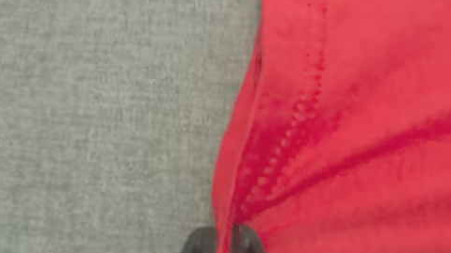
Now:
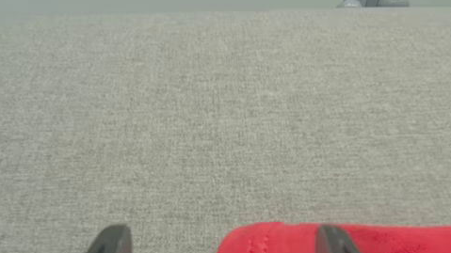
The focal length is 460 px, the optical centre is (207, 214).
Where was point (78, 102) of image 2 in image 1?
out of view
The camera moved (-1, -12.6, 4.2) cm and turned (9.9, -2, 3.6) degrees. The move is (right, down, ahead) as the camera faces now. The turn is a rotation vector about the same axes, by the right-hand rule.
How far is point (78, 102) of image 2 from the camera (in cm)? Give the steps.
Same point in image 1: out of view, so can't triangulate
Estimated depth ≈ 22.1 cm
